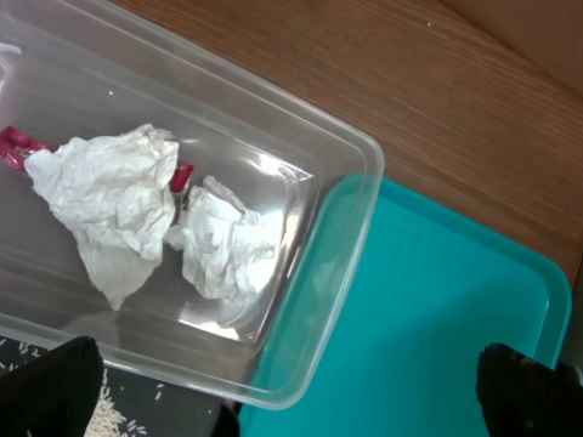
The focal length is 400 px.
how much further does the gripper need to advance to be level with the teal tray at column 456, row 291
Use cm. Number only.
25.6
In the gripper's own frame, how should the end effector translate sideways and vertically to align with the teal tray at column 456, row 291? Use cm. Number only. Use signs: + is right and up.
16.8, -17.1
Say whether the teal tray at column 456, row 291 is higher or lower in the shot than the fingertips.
higher
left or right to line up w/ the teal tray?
right
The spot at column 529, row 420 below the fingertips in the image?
yes
